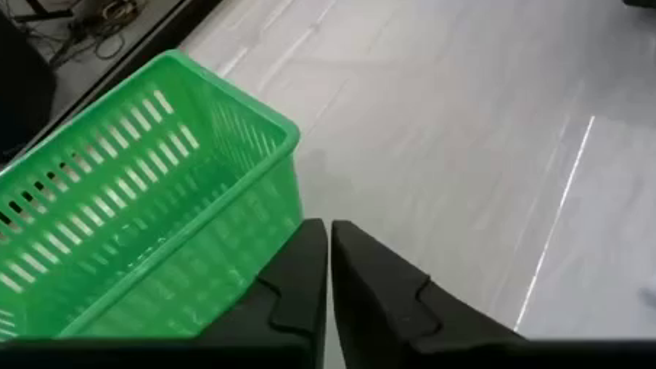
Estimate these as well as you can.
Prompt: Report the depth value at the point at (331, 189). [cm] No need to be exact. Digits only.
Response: 21

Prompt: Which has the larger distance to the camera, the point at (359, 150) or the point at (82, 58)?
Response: point at (82, 58)

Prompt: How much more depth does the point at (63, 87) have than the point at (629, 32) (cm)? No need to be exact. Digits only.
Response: 208

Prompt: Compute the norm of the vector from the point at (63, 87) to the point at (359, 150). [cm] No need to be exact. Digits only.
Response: 254

